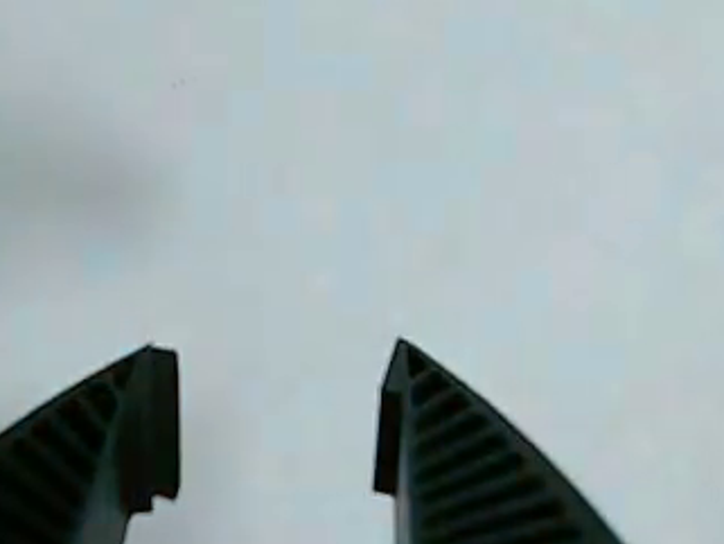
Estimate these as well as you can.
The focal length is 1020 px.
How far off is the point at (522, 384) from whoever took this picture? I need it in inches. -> Close to 6.8 inches.
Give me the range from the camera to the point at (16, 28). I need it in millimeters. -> The camera is 144 millimeters from the point at (16, 28).
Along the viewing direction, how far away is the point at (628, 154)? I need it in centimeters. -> Looks like 16.2 centimeters.
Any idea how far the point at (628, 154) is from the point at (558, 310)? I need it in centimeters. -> Close to 2.6 centimeters.
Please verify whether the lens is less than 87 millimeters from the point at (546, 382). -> no
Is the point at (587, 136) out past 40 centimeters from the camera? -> no
